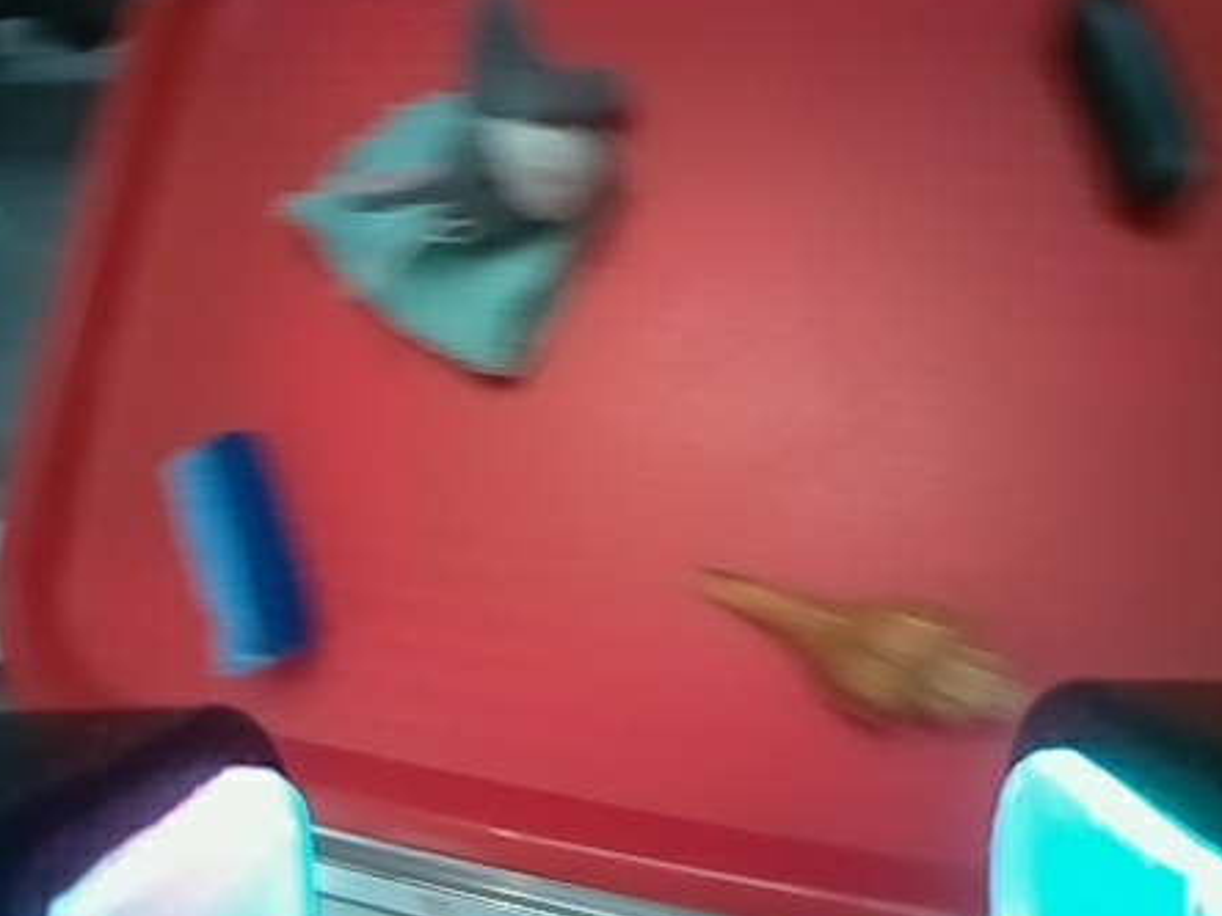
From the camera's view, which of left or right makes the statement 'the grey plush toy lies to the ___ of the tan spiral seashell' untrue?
right
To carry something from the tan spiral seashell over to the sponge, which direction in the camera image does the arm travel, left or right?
left
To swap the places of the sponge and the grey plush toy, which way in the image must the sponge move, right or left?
right
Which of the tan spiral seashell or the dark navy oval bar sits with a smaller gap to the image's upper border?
the dark navy oval bar
